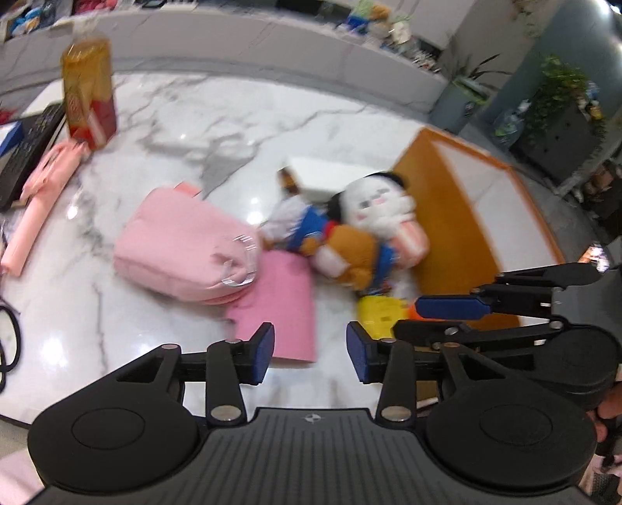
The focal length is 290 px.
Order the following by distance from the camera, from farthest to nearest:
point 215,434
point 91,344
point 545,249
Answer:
point 545,249 > point 91,344 > point 215,434

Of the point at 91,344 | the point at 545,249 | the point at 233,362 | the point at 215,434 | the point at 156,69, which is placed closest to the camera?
the point at 215,434

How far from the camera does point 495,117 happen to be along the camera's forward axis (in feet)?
6.98

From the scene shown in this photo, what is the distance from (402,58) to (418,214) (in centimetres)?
180.7

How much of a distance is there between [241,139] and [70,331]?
0.33m

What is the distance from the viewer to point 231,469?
42 millimetres

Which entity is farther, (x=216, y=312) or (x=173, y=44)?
(x=173, y=44)

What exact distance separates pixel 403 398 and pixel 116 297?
0.25 metres

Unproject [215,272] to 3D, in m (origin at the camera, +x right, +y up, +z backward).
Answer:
(-0.071, -0.013, -0.210)

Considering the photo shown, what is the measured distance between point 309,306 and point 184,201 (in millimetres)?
148

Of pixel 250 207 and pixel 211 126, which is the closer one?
pixel 250 207

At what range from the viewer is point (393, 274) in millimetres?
334

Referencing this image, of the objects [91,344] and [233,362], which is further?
[91,344]

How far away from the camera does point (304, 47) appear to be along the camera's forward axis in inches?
54.68

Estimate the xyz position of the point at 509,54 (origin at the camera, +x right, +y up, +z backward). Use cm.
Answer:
(164.6, 165.9, -148.0)

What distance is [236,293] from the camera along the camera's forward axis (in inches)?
9.09

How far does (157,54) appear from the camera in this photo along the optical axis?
4.000 ft

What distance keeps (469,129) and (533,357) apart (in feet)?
8.92

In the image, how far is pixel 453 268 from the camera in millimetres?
285

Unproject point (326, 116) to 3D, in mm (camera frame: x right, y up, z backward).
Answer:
(31, 260, -491)

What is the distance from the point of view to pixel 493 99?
2.00 metres

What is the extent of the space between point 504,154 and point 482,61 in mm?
1003

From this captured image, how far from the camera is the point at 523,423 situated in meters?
0.04
